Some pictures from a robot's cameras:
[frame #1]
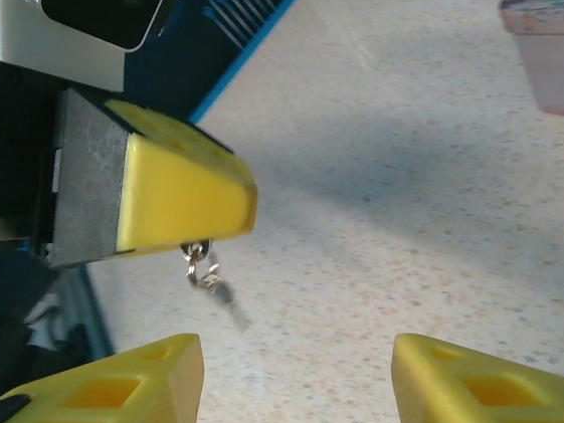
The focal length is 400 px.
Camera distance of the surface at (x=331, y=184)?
Around 0.372 meters.
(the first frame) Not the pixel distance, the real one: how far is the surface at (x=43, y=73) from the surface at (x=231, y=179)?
Around 0.078 meters.
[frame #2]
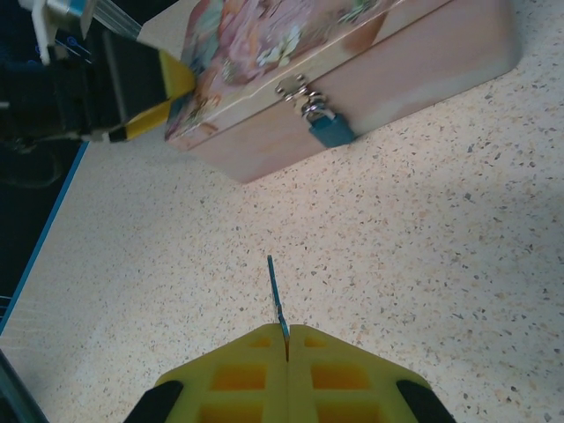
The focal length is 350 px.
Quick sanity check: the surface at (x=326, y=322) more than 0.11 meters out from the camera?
Yep.
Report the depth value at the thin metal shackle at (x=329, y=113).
Around 0.228 meters.
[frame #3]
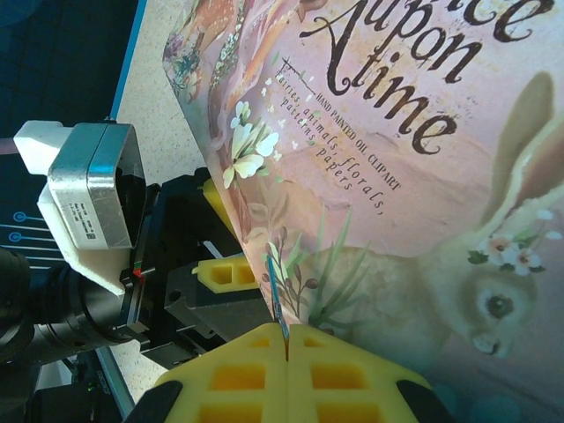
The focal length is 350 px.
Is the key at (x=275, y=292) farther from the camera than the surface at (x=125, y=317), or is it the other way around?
The surface at (x=125, y=317).
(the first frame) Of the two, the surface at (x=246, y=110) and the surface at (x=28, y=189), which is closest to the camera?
The surface at (x=28, y=189).
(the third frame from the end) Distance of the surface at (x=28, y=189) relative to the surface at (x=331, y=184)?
Around 0.270 meters.
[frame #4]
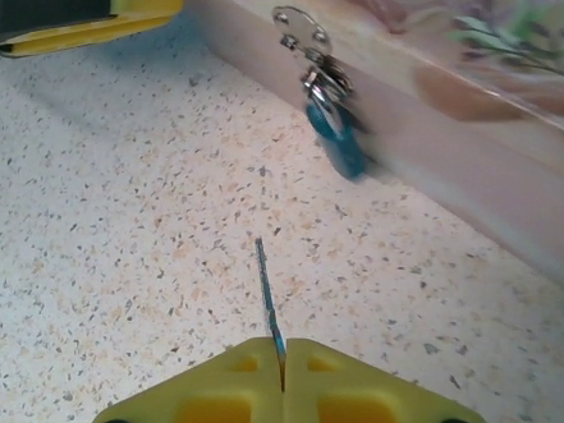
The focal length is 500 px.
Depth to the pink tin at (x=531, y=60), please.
Around 0.098 meters.
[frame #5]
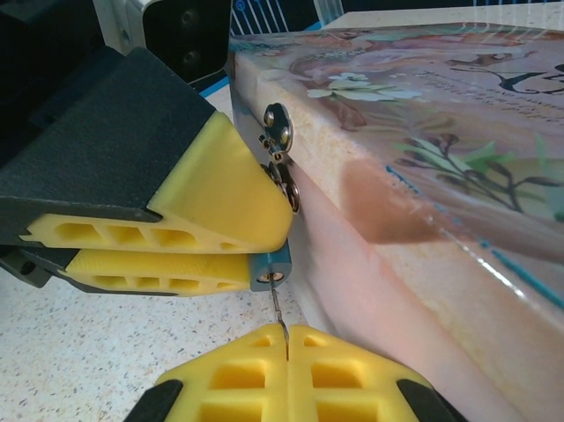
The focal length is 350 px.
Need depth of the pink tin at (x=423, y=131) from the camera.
Around 0.077 meters.
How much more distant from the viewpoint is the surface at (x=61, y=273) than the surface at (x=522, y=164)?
Around 0.047 meters.
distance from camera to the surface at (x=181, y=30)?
Around 0.140 meters.
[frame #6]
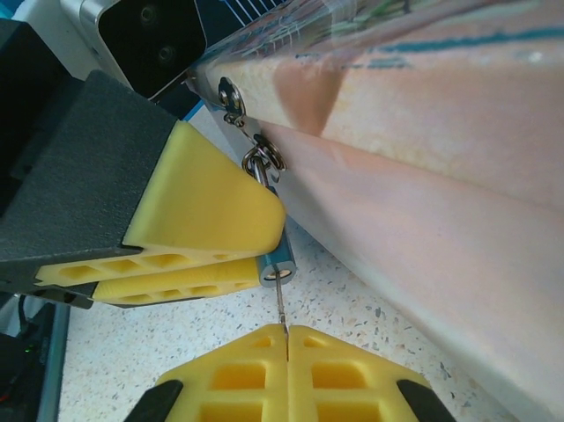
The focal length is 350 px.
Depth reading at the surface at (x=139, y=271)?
Around 0.089 meters.
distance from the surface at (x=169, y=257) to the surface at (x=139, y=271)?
Around 0.009 meters.
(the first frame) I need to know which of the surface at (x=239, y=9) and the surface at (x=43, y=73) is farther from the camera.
The surface at (x=239, y=9).
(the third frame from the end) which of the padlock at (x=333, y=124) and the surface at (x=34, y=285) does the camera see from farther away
The surface at (x=34, y=285).
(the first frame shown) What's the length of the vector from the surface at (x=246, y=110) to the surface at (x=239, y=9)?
Around 0.301 meters.
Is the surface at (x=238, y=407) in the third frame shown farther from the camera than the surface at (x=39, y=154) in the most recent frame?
Nope.
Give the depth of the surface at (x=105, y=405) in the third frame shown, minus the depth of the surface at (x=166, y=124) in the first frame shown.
0.252 meters.
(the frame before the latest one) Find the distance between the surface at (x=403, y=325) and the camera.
Around 0.070 meters.
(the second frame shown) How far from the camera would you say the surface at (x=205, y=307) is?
Around 0.303 meters.
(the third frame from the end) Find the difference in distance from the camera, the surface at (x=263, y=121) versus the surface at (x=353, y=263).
Around 0.042 meters.
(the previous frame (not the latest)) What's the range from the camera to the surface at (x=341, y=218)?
Around 0.086 meters.
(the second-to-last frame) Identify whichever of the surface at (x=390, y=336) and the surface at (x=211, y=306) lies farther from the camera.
The surface at (x=211, y=306).
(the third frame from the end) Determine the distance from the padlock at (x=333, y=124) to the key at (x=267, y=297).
Around 0.070 meters.
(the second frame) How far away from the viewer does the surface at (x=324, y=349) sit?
Around 0.076 meters.
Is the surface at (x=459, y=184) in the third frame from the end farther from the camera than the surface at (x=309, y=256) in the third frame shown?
Yep.
